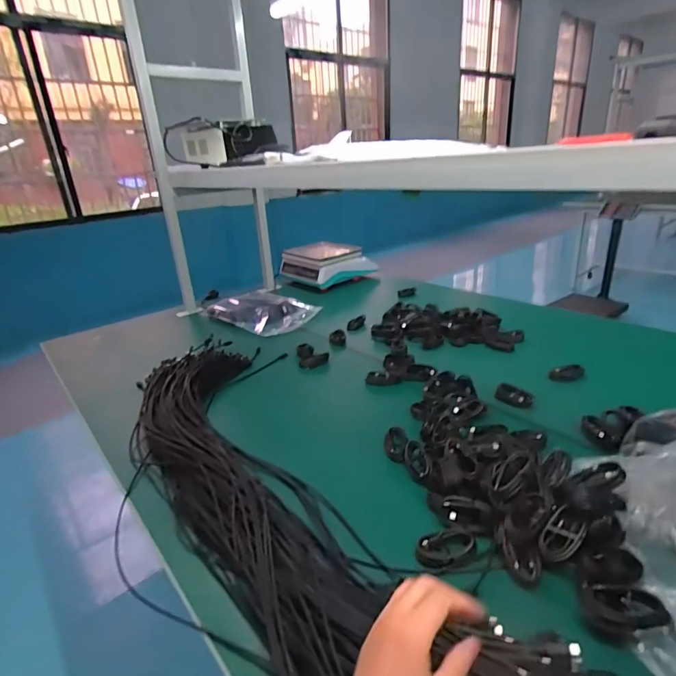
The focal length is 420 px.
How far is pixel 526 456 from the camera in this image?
1.894ft

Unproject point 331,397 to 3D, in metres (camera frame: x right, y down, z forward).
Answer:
(-0.014, 0.127, 0.897)

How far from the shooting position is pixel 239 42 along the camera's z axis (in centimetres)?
129.5

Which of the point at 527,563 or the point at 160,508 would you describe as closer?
the point at 527,563

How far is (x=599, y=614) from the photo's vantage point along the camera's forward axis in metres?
0.434

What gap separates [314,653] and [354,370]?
63.7 centimetres

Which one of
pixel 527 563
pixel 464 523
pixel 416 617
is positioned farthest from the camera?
pixel 464 523

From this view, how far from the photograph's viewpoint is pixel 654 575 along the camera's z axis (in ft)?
1.563

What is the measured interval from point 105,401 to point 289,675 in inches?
39.78

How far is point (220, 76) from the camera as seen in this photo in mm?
1292

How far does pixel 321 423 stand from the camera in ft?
2.710

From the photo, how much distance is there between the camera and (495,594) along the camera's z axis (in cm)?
47.2

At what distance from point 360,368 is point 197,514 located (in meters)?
0.513

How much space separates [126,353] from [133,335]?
5.7 centimetres

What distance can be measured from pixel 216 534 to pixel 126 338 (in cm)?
85.0

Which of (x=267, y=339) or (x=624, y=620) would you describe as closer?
(x=624, y=620)

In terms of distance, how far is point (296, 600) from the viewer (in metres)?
0.441

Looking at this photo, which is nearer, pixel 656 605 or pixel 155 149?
pixel 656 605

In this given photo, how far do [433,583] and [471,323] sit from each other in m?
0.840

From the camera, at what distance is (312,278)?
1589 millimetres

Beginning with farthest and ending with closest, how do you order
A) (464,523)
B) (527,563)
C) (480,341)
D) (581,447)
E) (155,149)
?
1. (155,149)
2. (480,341)
3. (581,447)
4. (464,523)
5. (527,563)

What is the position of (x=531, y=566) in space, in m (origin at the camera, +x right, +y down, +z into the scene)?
(0.227, 0.268, 0.497)

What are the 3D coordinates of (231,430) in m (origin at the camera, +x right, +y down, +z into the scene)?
(-0.196, 0.171, 0.782)
